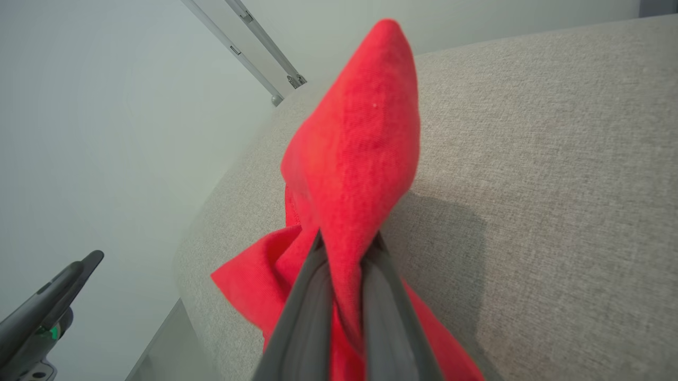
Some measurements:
How far do you reckon pixel (463,284) is from pixel (540,246) (centimeters)? Answer: ~4.0 centimetres
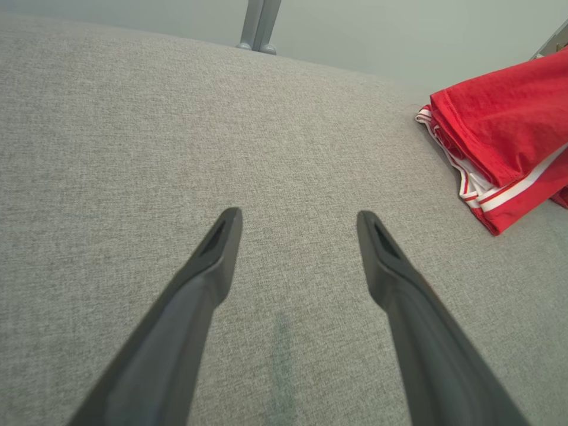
How far do you reckon pixel (10,292) is from the garment located at (527,131) (centimeters)? Answer: ~40.6 centimetres
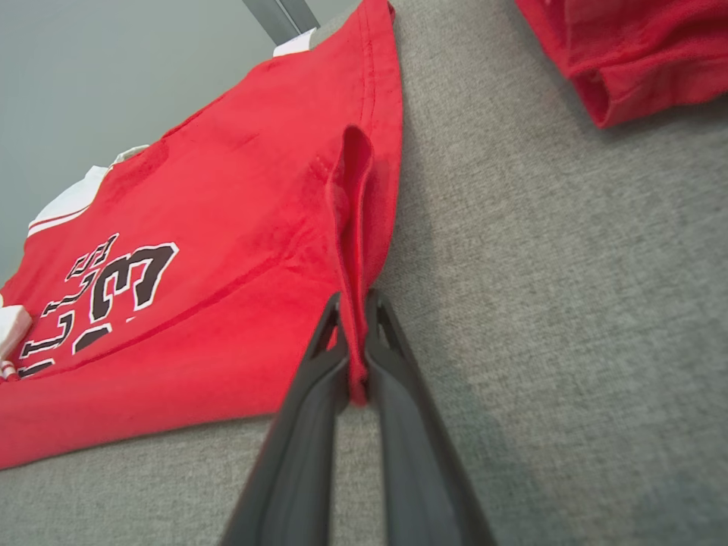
How far do you reckon the garment located at (215,250) is from pixel (152,422) (centimeters)? Answer: ~7.6 centimetres
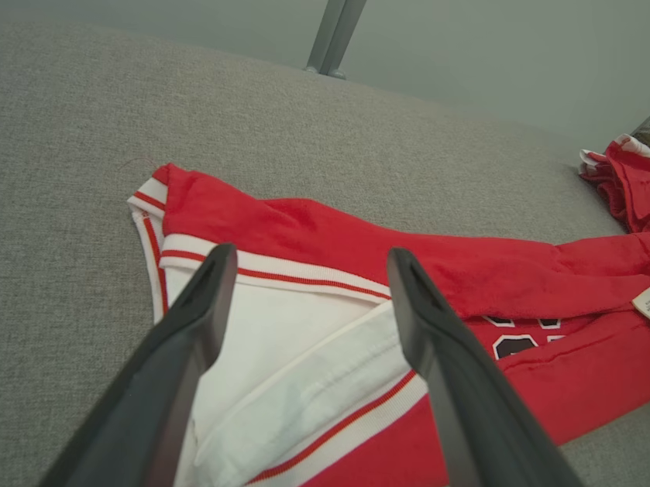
How far do you reckon pixel (256,417) is from pixel (289,348) (centimeters)? Answer: ~3.7 centimetres
